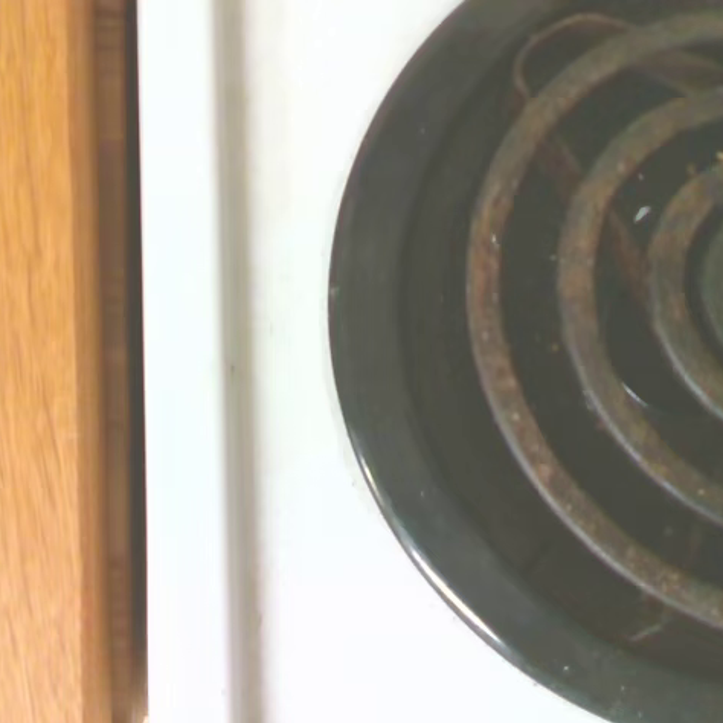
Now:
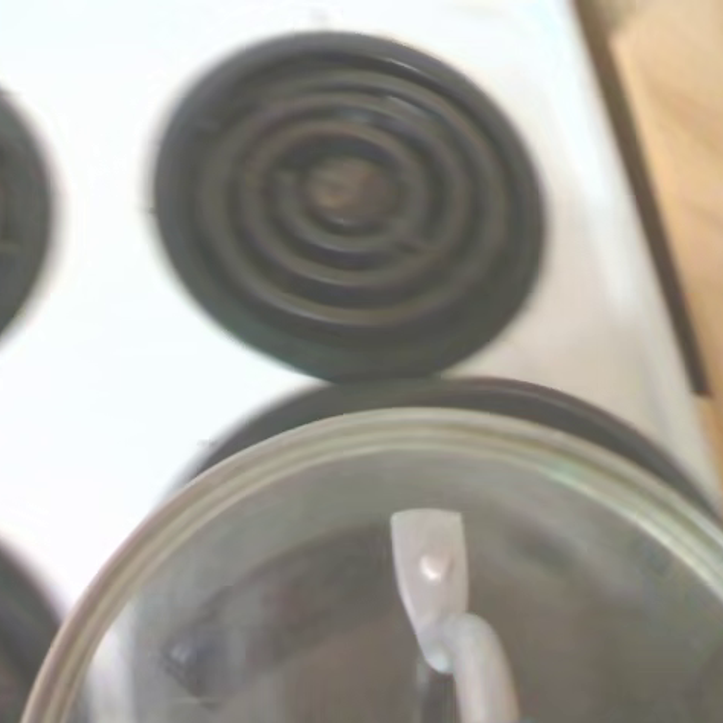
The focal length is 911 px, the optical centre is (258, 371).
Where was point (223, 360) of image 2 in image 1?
out of view
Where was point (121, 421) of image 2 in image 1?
out of view
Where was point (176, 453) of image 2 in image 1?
out of view
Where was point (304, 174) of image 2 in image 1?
out of view
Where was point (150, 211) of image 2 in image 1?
out of view
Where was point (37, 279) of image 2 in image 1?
out of view
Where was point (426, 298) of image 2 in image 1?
out of view
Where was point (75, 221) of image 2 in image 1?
out of view
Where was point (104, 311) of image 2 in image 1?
out of view
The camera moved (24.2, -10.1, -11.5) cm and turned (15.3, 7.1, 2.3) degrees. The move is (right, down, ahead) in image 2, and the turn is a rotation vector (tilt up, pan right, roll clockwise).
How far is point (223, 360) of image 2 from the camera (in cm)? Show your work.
Same point in image 1: out of view, so can't triangulate
Estimated depth ≈ 40.9 cm
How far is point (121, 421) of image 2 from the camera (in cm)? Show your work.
Same point in image 1: out of view, so can't triangulate
Estimated depth ≈ 39.4 cm
